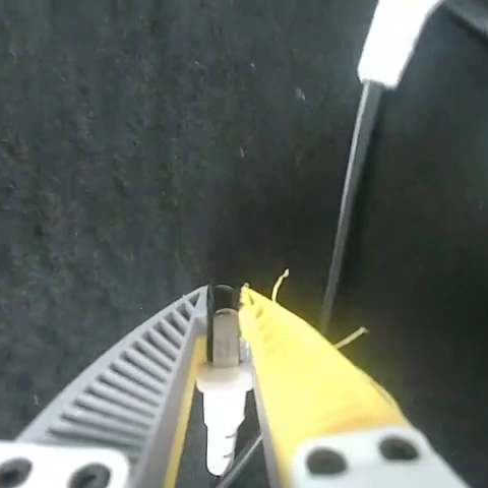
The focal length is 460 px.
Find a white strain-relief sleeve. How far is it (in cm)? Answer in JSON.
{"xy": [400, 19], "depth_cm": 10.3}
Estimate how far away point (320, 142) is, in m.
0.113
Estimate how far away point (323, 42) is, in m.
0.108
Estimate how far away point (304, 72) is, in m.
0.109
